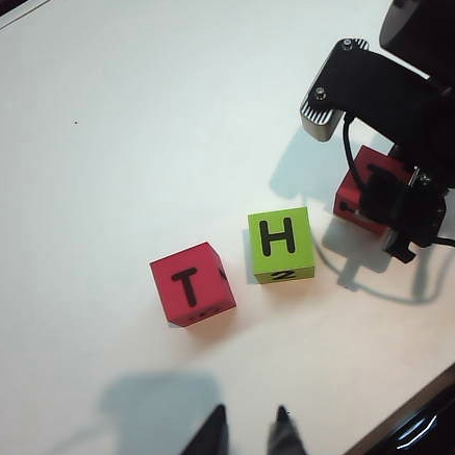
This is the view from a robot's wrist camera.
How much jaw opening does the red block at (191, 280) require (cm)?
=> It's about 5.4 centimeters across.
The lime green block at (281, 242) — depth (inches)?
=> 15.2 inches or so.
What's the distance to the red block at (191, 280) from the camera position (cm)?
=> About 38.0 centimeters from the camera.
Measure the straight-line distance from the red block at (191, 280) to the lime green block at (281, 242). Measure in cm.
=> Looks like 7.9 centimeters.
